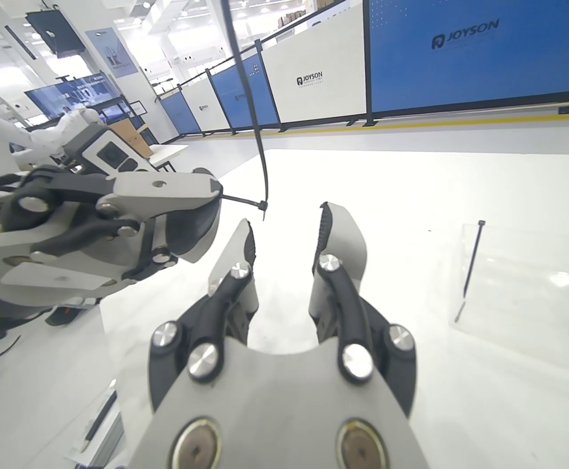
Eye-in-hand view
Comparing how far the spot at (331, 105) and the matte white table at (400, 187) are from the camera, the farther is the spot at (331, 105).
